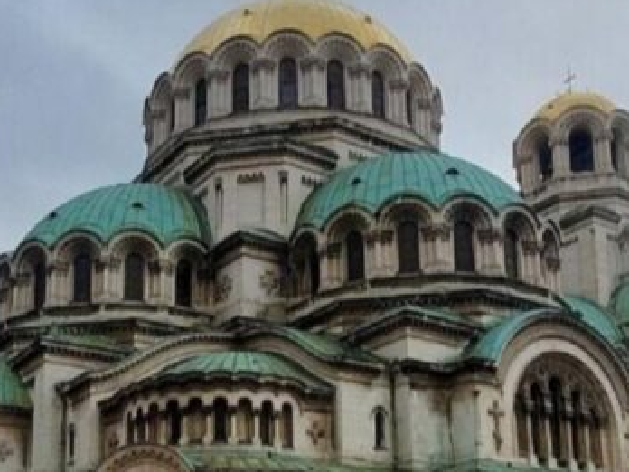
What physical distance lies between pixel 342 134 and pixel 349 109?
2.03m

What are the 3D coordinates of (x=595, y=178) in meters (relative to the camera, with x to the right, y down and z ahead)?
(15.98, -3.29, 65.87)

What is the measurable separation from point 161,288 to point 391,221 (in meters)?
10.2

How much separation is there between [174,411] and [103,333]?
30.0 ft

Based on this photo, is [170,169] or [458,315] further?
[170,169]

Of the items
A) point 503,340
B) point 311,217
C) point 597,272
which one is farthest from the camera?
point 597,272

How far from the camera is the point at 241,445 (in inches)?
1494

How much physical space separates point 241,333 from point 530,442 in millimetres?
11507

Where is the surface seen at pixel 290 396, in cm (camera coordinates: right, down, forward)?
(-83, 547, 3938)

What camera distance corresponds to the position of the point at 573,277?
6381cm

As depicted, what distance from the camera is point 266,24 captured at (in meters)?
56.6

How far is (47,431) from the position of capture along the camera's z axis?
44776mm

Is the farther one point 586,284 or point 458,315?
point 586,284

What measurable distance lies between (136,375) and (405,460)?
35.4 ft

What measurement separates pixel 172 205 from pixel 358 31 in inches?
515

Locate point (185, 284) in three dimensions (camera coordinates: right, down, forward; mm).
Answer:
(-5508, 2092, 49845)

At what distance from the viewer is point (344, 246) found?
153 ft

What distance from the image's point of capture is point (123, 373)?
4332 centimetres

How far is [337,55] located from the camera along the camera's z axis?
55.7m

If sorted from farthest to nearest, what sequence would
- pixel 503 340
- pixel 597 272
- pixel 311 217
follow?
pixel 597 272 → pixel 311 217 → pixel 503 340

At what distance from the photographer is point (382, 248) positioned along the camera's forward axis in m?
45.6

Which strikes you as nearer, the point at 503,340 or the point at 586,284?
the point at 503,340

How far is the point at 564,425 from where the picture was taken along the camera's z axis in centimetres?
4247
